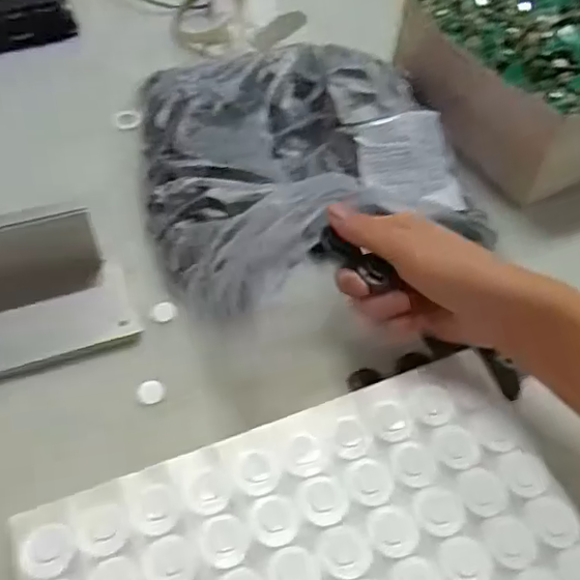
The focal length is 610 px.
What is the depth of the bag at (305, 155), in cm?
48.0
